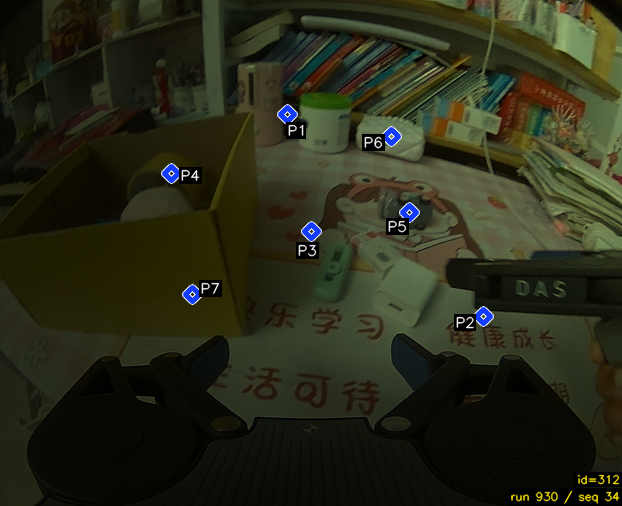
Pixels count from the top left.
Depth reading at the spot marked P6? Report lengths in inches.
18.6 inches
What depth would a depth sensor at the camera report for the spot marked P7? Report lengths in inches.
7.4 inches
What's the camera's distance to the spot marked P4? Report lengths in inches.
11.1 inches
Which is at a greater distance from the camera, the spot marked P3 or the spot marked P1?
The spot marked P1
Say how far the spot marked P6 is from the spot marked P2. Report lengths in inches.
14.2 inches
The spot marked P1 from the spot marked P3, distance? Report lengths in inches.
15.0 inches
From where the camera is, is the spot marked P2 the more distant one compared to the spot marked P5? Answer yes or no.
No
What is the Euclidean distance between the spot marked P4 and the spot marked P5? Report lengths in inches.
10.9 inches
